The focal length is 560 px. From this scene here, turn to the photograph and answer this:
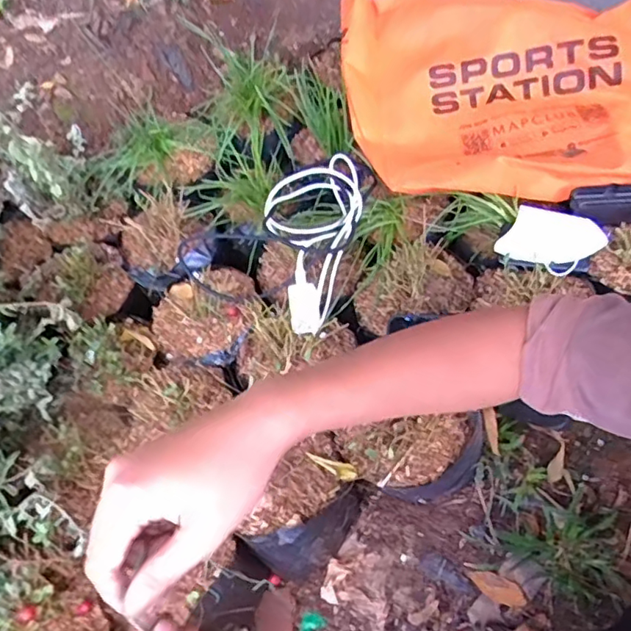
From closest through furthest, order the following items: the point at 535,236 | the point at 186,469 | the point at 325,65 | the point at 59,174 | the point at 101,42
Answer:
1. the point at 186,469
2. the point at 535,236
3. the point at 59,174
4. the point at 325,65
5. the point at 101,42

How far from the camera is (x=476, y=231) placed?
72.7 centimetres

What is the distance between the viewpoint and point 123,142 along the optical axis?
0.89 meters

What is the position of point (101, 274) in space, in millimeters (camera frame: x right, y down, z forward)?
(-313, -60, 856)

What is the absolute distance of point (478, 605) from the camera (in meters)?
0.66

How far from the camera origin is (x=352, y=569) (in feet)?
2.30

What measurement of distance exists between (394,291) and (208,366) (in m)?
0.26

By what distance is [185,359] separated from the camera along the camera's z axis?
0.76 meters

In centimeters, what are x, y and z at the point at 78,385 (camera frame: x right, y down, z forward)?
(-31.0, 9.3, 76.5)

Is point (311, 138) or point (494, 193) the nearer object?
point (494, 193)

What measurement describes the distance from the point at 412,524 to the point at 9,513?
46.6 centimetres

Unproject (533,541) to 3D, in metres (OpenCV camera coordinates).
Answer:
(0.262, 0.271, 0.645)

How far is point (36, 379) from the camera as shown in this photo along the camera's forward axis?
0.65m

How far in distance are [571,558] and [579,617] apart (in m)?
0.06

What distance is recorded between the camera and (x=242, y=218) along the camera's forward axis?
2.737 feet

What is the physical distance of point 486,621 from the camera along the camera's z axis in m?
0.64

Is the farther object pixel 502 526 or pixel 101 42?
pixel 101 42

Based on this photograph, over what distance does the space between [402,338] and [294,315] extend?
34.0 cm

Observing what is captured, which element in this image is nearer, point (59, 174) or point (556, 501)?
point (556, 501)

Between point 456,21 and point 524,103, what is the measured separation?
0.15 metres

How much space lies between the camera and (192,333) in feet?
2.50

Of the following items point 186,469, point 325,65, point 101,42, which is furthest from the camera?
point 101,42

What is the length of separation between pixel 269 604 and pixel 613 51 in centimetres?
83.3
